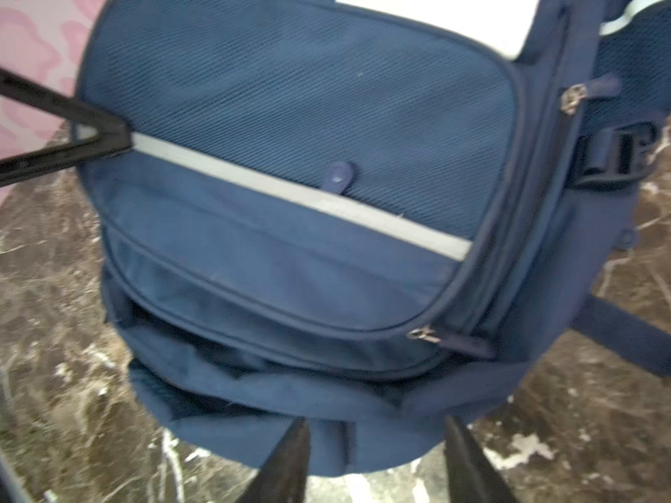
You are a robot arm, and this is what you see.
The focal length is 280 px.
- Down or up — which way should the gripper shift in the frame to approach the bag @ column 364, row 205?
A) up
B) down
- A) up
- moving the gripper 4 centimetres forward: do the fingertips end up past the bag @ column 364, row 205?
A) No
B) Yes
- A) No
